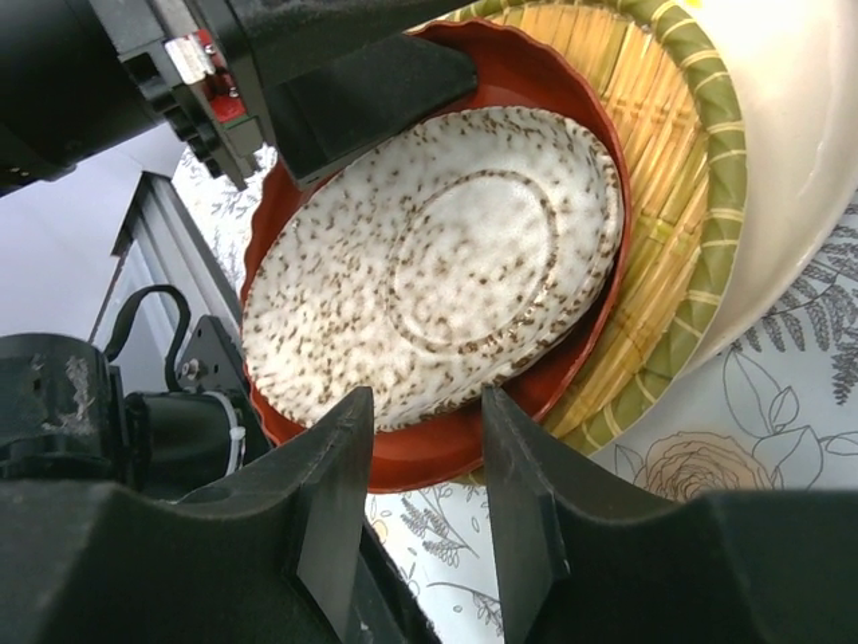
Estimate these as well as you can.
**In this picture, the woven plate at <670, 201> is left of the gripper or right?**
right

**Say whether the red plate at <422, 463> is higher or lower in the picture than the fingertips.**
lower

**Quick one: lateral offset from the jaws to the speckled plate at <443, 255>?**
right 0.6 cm

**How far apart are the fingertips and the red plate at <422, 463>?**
3.6 cm

